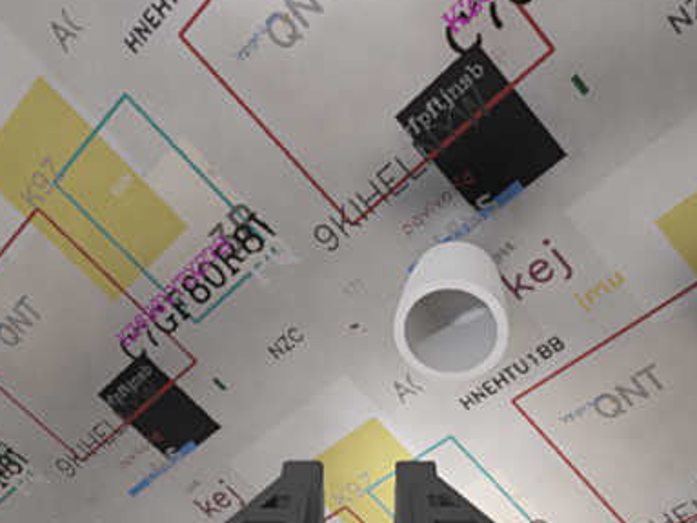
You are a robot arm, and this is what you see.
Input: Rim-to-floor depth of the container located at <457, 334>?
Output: around 3.2cm
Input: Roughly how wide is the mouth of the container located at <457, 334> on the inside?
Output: around 2.6cm
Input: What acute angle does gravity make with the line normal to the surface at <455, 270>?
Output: around 90°
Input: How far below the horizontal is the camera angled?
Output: around 67°
